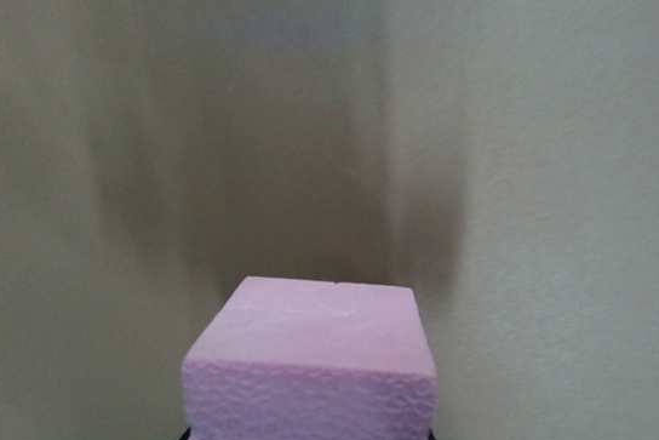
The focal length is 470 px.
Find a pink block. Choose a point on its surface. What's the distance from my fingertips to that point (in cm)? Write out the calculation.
Where the fingertips would meet: pixel (315, 434), depth ≈ 16.4 cm
Pink block: pixel (310, 376), depth ≈ 10.6 cm
Ahead = object depth - fingertip depth = 10.6 - 16.4 = -5.8 cm
Right of the fingertips ≈ 0.2 cm
Down from the fingertips ≈ -3.5 cm
Total distance = sqrt(ahead^2 + right^2 + down^2) = sqrt((-5.8)^2 + 0.2^2 + (-3.5)^2) = 6.8 cm
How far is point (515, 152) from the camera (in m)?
0.165
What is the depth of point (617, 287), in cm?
17.3
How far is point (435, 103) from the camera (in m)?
0.165
